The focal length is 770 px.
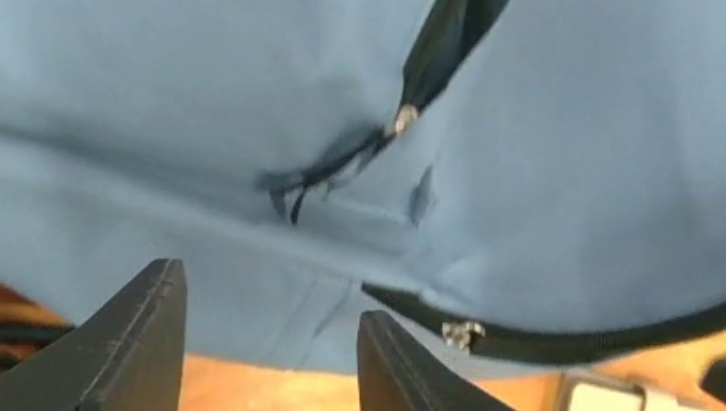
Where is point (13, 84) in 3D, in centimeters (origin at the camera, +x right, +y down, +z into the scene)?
(-10.7, -3.7, 22.3)

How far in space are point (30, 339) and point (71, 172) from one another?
0.073 metres

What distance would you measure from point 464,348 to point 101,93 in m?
0.154

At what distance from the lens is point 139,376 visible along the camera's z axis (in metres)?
0.101

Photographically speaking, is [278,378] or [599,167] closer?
[599,167]

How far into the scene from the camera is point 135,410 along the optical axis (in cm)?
9.7

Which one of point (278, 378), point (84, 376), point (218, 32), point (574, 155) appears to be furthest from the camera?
point (278, 378)

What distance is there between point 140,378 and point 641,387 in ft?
1.269

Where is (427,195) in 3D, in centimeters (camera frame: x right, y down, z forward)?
(2.3, -0.4, 29.1)

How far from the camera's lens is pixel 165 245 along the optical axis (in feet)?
0.814

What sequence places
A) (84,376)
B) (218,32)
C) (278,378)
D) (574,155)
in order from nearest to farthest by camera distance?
(84,376) < (218,32) < (574,155) < (278,378)

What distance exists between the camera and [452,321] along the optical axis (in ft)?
0.937

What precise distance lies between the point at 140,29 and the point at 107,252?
74mm

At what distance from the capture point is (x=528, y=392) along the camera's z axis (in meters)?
0.422

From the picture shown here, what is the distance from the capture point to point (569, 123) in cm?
31.4

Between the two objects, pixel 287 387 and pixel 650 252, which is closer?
pixel 650 252

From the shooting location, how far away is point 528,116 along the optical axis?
1.008 feet

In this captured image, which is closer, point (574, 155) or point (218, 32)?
point (218, 32)

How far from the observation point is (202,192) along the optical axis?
0.251m

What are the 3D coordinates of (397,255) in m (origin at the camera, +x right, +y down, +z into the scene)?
(0.012, 0.019, 0.284)

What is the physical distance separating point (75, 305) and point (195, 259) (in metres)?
0.045

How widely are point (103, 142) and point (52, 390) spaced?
16.1 centimetres

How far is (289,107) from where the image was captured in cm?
24.4
